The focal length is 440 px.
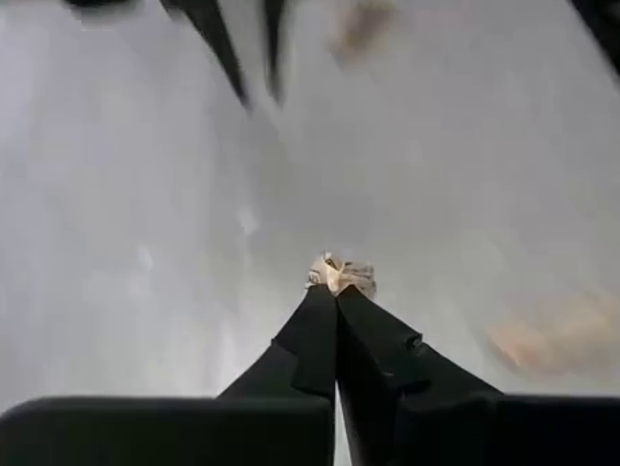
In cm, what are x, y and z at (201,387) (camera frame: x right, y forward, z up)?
(-6.6, 26.2, -9.4)

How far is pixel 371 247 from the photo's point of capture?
1.000 feet

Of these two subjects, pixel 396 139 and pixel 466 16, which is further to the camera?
pixel 466 16

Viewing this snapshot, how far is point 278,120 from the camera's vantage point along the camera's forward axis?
37.1 cm

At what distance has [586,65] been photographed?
0.38 m

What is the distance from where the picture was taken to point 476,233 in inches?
12.03

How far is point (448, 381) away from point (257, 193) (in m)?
0.28

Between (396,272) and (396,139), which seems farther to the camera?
(396,139)

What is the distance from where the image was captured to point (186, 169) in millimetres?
350

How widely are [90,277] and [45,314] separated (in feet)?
0.12

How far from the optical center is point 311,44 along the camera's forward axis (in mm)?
420

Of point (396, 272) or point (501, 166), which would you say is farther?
point (501, 166)

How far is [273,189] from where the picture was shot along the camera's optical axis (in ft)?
1.10

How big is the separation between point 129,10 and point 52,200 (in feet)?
0.82

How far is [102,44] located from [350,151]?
29.2 cm

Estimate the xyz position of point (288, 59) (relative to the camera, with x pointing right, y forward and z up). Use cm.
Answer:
(-2.1, 41.0, 16.2)

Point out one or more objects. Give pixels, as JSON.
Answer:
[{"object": "cream twisted candy", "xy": [343, 275]}]

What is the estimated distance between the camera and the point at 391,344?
7.4 centimetres
